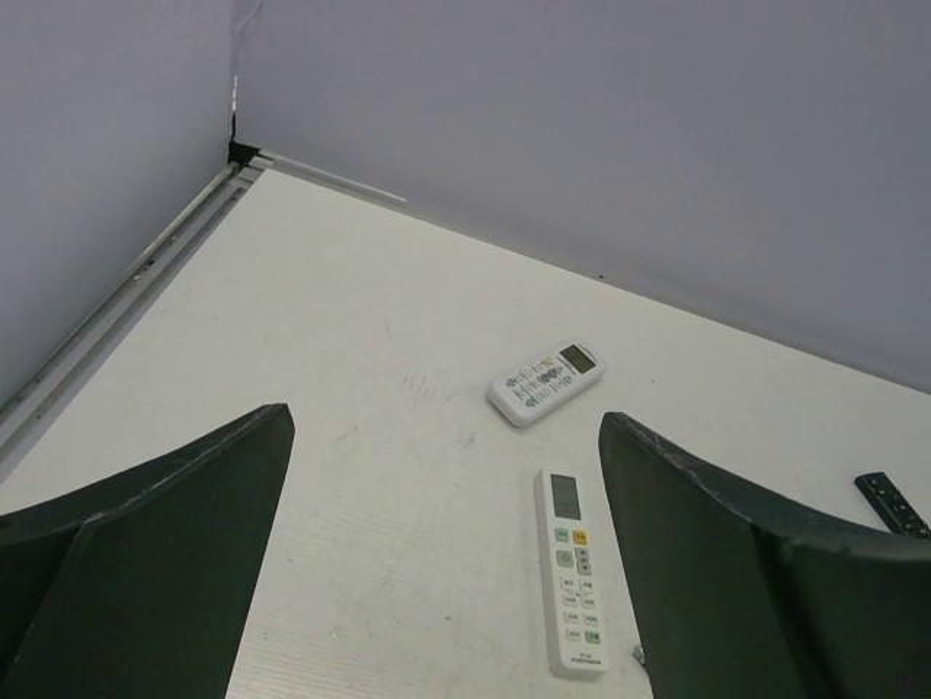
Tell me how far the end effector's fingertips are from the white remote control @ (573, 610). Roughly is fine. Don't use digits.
Twenty-nine centimetres.

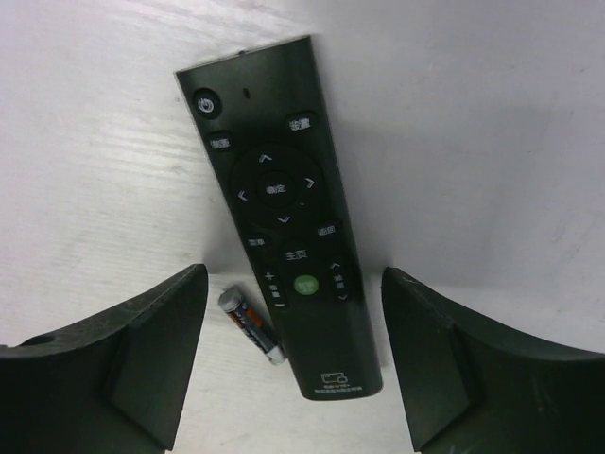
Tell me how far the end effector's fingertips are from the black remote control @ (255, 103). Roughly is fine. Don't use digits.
Seven centimetres.

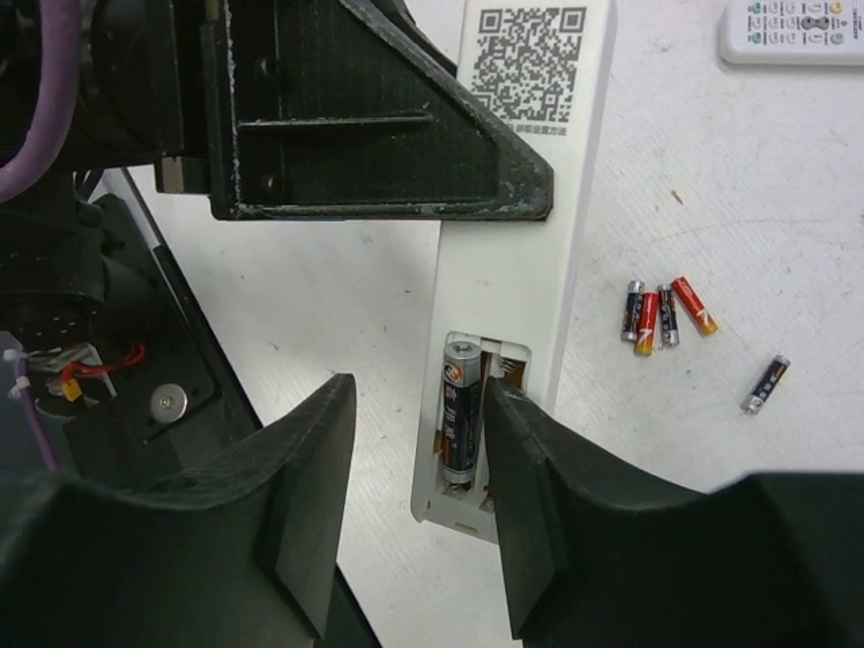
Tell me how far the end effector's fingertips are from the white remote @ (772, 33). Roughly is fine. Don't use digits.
Forty-one centimetres.

